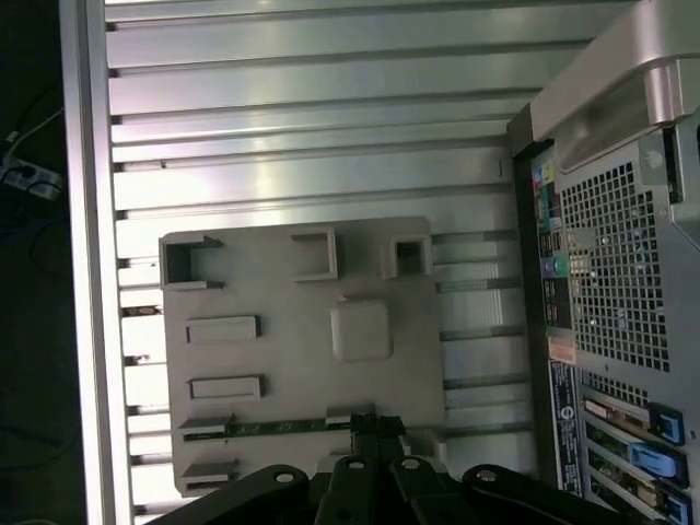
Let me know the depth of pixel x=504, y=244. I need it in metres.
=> 0.357
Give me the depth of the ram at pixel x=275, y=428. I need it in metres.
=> 0.332
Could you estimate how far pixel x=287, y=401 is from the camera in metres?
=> 0.342
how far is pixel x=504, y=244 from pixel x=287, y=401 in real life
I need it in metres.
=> 0.218
